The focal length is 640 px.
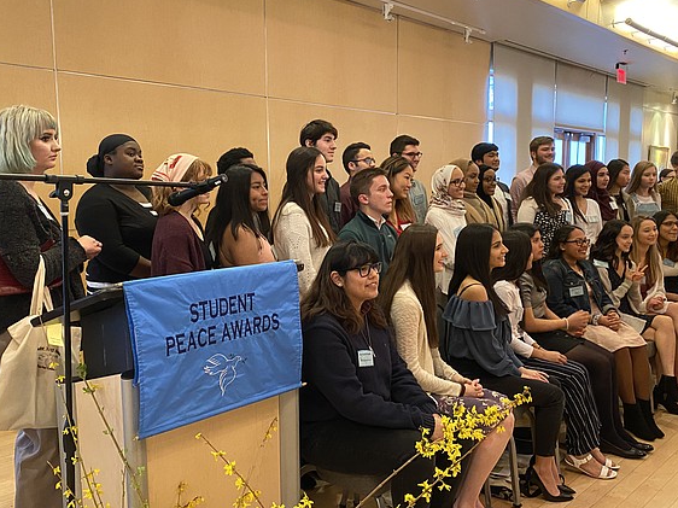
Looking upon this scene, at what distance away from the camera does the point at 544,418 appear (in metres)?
2.83

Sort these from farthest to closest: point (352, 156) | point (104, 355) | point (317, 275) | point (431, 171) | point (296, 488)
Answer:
1. point (431, 171)
2. point (352, 156)
3. point (317, 275)
4. point (296, 488)
5. point (104, 355)

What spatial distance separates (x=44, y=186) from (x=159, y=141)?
927 mm

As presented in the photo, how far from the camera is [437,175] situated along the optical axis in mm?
3866

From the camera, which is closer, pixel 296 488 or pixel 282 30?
pixel 296 488

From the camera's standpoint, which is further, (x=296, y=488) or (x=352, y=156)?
(x=352, y=156)

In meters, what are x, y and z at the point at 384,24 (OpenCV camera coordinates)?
(0.43, -2.17, 6.17)

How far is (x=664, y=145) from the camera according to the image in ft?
40.2

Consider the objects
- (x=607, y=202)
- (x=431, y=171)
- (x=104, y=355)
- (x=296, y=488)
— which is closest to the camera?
(x=104, y=355)

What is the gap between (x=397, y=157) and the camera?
12.0ft

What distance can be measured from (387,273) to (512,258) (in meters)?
0.87

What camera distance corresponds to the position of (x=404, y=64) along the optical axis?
6442 mm

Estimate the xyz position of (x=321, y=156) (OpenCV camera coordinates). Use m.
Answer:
(-0.08, -0.47, 3.07)

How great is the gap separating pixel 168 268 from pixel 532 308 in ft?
6.80

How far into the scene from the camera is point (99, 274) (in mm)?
2617

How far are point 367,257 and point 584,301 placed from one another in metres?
2.00

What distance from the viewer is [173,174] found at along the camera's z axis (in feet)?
8.31

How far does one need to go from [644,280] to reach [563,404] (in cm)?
185

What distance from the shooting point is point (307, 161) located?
304 centimetres

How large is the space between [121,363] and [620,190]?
490cm

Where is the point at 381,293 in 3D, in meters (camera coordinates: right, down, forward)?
(0.17, 0.16, 2.60)

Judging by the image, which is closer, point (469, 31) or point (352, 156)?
point (352, 156)

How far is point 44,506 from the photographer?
1985mm
